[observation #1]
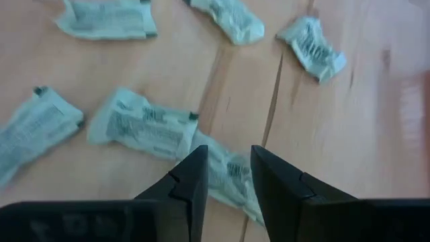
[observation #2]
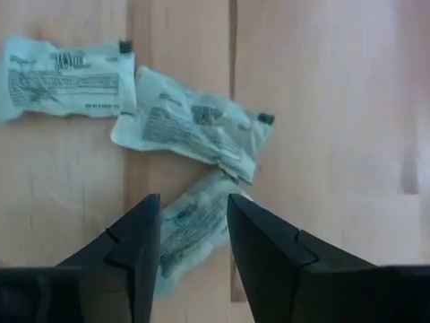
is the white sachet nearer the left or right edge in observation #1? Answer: right
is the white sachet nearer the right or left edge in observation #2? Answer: left
